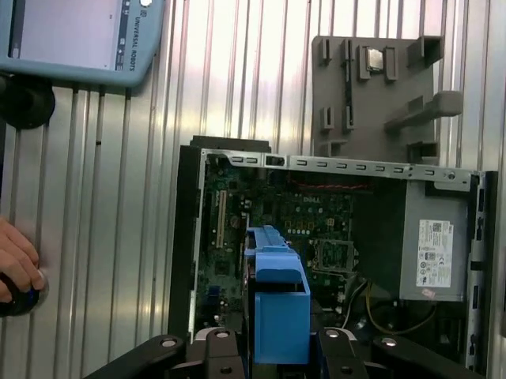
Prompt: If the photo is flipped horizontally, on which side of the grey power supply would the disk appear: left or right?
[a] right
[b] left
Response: [a]

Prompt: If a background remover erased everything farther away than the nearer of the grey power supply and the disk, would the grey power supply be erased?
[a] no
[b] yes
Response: [b]

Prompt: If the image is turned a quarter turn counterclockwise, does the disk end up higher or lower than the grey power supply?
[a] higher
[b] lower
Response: [b]

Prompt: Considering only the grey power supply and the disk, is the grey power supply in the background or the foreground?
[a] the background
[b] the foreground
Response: [a]

